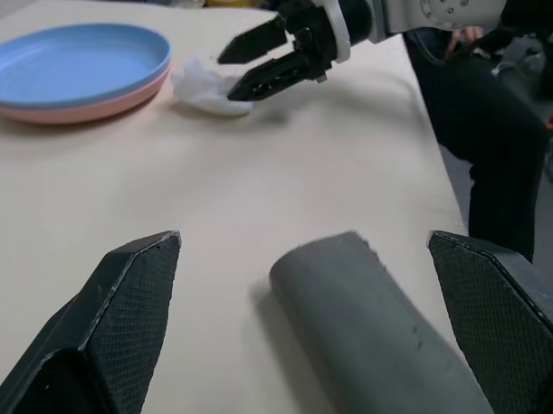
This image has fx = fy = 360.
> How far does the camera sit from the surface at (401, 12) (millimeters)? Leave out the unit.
317
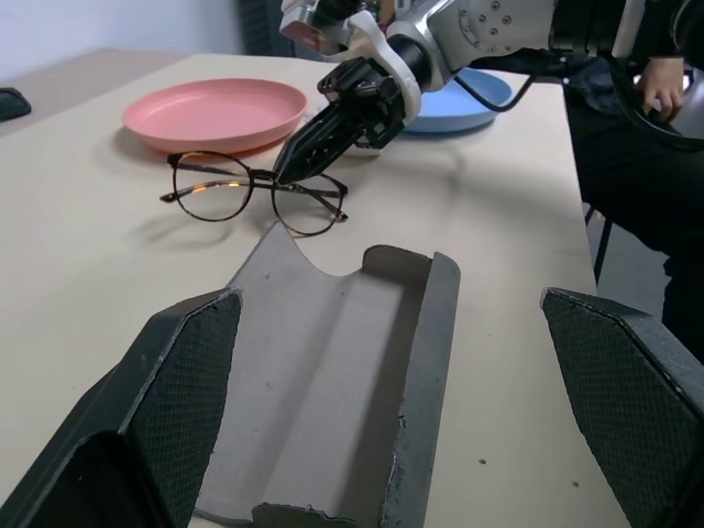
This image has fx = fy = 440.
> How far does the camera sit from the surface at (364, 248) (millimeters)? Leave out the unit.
297
